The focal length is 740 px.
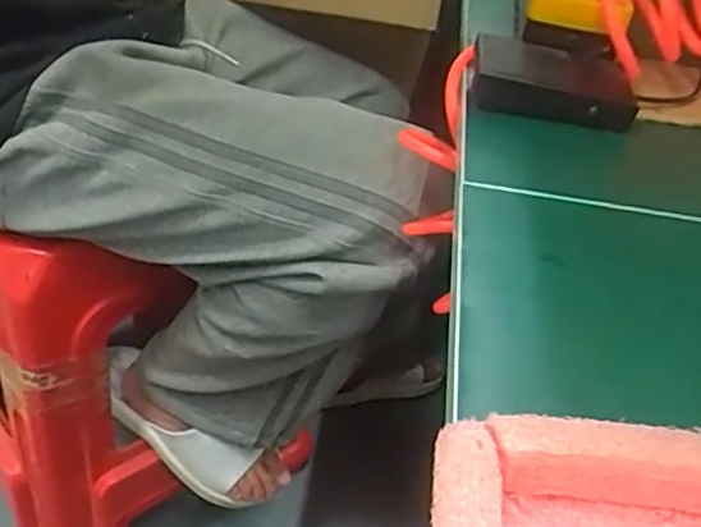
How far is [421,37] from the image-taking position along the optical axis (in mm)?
895

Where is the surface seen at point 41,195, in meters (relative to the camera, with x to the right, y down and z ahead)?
(-0.263, -0.058, 0.629)

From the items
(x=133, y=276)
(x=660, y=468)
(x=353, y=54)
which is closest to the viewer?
(x=660, y=468)

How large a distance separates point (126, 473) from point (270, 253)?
41.2 cm

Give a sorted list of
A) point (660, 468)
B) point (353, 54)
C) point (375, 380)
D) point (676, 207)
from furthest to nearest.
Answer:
point (375, 380)
point (353, 54)
point (676, 207)
point (660, 468)

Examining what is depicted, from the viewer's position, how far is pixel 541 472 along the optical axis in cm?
22.9

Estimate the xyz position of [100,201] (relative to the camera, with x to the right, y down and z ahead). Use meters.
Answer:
(-0.210, -0.052, 0.621)

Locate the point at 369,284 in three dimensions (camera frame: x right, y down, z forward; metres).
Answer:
(0.015, 0.017, 0.593)

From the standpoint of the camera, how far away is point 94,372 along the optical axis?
2.552 ft

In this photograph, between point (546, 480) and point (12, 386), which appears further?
point (12, 386)

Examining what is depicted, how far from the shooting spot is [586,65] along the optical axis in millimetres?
508

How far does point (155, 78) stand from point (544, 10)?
325 millimetres

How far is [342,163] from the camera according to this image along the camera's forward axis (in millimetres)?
581

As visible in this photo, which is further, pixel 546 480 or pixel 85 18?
pixel 85 18

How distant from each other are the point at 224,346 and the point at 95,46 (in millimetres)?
296

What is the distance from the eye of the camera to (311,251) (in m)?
0.594

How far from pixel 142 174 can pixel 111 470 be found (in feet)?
1.357

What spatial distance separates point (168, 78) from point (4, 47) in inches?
5.15

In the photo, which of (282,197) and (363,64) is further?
(363,64)

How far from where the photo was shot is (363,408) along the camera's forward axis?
3.851ft

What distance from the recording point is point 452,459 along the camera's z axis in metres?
0.222

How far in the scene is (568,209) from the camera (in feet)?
1.346

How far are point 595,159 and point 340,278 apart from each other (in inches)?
8.92
